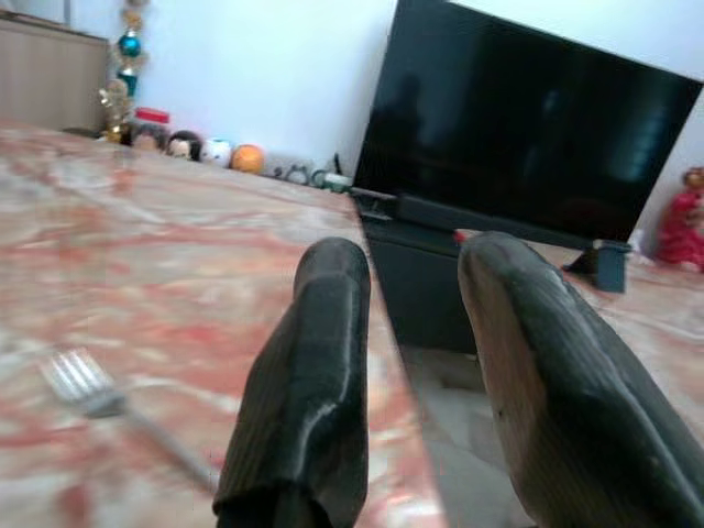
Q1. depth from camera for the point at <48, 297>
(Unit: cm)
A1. 34.1 centimeters

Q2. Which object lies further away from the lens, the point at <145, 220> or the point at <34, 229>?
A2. the point at <145, 220>

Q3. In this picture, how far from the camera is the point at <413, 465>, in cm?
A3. 27.0 centimeters

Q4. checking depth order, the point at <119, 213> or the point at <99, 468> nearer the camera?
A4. the point at <99, 468>

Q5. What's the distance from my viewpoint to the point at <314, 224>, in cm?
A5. 68.2 centimeters

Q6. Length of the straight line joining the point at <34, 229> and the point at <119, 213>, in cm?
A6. 10.0 centimeters

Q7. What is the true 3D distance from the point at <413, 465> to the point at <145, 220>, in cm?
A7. 42.9 centimeters

